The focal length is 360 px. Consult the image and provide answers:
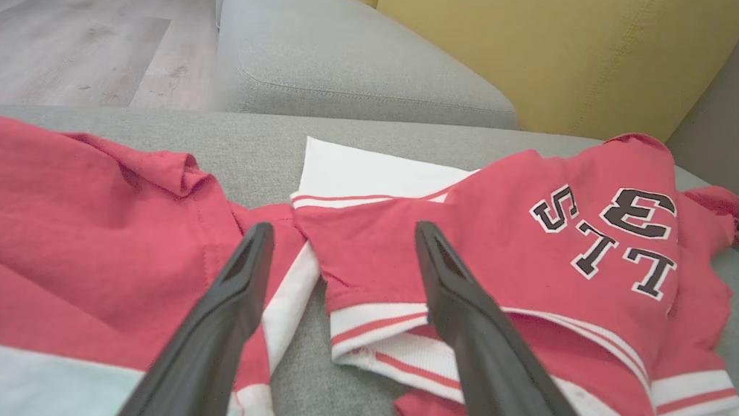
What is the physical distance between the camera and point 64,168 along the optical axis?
12.9cm

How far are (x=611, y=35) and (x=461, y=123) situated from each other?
0.930 ft

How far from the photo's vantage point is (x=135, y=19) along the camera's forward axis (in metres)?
1.703

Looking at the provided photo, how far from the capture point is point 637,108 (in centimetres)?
68.1

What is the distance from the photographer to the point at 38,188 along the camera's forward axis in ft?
0.392

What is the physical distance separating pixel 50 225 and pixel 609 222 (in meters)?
0.315

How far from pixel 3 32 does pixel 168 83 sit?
0.785 m

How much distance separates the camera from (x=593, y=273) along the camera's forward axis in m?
0.200

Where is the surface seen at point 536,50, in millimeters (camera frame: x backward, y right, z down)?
(-732, 338, -319)

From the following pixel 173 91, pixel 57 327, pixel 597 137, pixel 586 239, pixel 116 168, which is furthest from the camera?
pixel 173 91

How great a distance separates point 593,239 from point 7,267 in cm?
28.5

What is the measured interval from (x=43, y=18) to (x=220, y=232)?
2.095 m

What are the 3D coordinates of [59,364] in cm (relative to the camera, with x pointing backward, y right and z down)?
(-9.0, -8.6, 4.4)

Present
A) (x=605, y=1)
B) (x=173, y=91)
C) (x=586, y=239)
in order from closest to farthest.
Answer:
1. (x=586, y=239)
2. (x=605, y=1)
3. (x=173, y=91)

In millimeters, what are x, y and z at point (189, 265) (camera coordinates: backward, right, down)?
(-133, -70, 22)

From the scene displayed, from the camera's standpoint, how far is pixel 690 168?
0.769 metres

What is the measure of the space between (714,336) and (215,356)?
241mm

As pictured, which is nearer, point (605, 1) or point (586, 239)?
point (586, 239)

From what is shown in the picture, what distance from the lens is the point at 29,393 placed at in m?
0.084

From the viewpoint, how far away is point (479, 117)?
0.656 metres

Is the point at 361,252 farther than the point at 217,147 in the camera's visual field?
No

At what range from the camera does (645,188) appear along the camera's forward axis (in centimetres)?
30.8

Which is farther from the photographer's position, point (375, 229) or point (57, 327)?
point (375, 229)
